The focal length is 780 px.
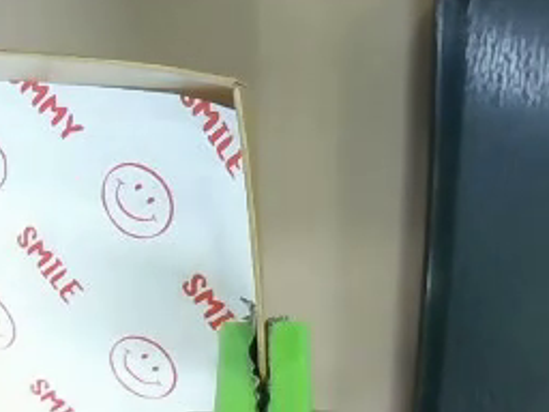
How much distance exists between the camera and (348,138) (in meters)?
0.358

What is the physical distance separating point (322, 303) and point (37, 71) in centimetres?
25.2

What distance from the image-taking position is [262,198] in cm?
36.9

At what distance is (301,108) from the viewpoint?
1.162 ft

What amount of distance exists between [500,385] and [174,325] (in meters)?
0.272

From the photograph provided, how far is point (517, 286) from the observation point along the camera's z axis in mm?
374

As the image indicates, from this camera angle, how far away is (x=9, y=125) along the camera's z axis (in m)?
0.165

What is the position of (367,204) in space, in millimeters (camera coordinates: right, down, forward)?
(44, 0, 368)

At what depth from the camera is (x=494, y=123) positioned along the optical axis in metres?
0.349

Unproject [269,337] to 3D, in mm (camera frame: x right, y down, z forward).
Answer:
(-1, 24, 139)

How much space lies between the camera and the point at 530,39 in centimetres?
33.6

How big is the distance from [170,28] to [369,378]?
205mm

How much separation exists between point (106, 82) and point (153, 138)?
0.050ft

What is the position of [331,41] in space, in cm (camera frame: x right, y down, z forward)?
(2.6, -7.3, 34.3)

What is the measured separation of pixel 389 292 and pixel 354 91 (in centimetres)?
10.3

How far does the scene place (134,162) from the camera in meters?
0.160

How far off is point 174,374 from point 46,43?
8.76 inches

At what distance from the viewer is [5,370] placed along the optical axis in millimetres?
190
